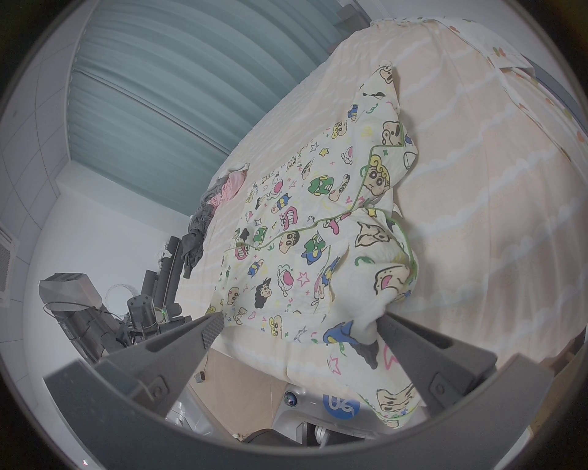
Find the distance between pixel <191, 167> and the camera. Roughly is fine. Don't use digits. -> One thousand six hundred forty-three millimetres
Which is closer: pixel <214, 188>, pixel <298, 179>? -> Pixel <298, 179>
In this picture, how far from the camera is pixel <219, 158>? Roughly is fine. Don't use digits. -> One thousand five hundred eighty-nine millimetres
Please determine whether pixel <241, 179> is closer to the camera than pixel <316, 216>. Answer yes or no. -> No
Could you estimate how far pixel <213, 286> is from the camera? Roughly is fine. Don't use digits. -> Five hundred seven millimetres
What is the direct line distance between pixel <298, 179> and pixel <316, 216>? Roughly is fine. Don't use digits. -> One hundred twenty-one millimetres
